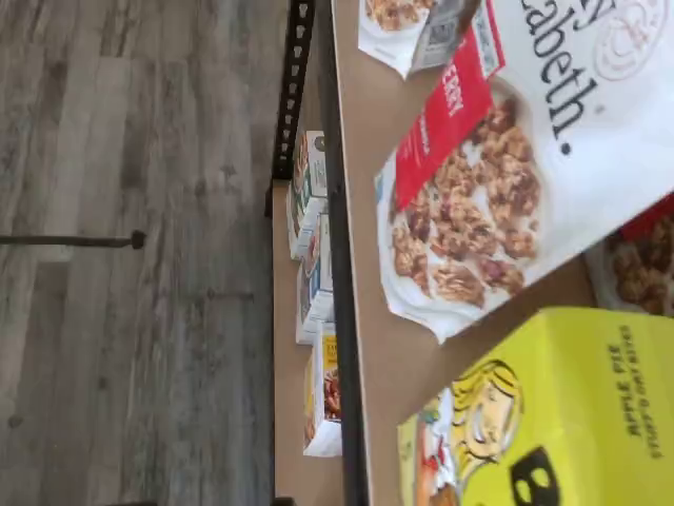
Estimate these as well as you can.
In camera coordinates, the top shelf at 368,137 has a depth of 0.422 metres.
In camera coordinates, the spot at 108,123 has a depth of 1.284 metres.
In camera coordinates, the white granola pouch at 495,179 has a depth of 0.270 metres.
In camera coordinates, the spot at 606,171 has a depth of 0.225 metres.
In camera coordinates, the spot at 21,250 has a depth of 1.121 metres.
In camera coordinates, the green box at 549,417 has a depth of 0.188 metres.
